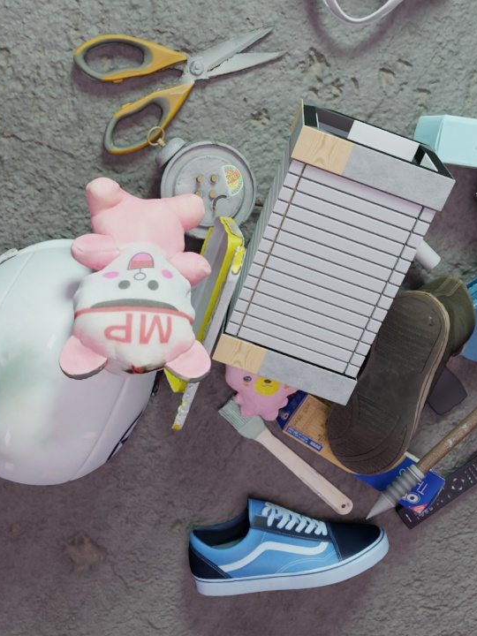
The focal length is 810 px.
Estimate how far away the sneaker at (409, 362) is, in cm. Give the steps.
Edge pixels: (455, 277), (348, 469)
True size parallel to the image plane ≈ 24.1 cm
Size in pixels = √((455 - 348)² + (469 - 277)²) = 220 px
Distance = focal length × true size / size in pixels = 810 × 24.1 / 220 = 88.7 cm
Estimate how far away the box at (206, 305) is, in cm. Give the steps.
Edge pixels: (232, 219), (172, 429)
True size parallel to the image plane ≈ 22.8 cm
Size in pixels = √((232 - 172)² + (429 - 219)²) = 218 px
Distance = focal length × true size / size in pixels = 810 × 22.8 / 218 = 84.7 cm
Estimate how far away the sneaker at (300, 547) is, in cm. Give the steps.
Edge pixels: (187, 553), (387, 534)
True size parallel to the image plane ≈ 23.9 cm
Size in pixels = √((387 - 187)² + (553 - 534)²) = 201 px
Distance = focal length × true size / size in pixels = 810 × 23.9 / 201 = 96.3 cm
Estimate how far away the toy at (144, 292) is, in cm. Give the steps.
Edge pixels: (111, 178), (112, 373)
True size parallel to the image plane ≈ 18.7 cm
Size in pixels = √((112 - 111)² + (373 - 178)²) = 195 px
Distance = focal length × true size / size in pixels = 810 × 18.7 / 195 = 77.7 cm
